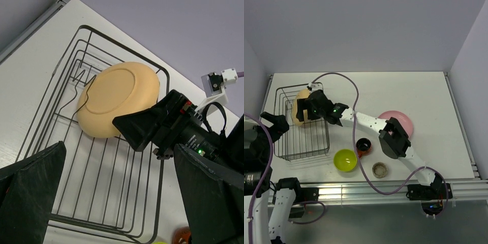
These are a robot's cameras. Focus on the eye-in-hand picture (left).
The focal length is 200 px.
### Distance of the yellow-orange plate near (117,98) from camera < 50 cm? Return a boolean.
True

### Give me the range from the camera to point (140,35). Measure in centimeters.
66 cm

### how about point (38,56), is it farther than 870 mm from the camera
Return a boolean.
False

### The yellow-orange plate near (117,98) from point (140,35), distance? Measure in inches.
15 in

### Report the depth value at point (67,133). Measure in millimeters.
449 mm

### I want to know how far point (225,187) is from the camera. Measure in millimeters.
73 mm

